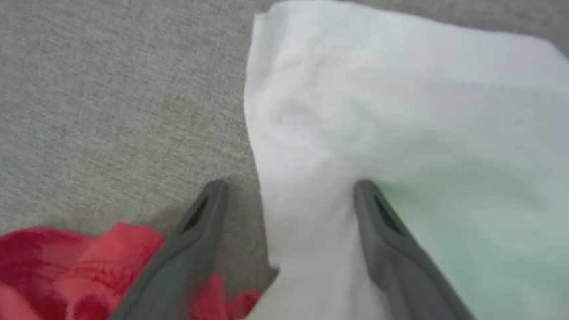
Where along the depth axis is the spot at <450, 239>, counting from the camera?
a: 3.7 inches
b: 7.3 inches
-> a
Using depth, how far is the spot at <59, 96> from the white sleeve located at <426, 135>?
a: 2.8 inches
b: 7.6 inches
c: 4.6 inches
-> c
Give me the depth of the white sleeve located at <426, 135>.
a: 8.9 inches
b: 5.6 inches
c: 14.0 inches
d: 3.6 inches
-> d
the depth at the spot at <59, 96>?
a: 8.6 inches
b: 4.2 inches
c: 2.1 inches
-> b
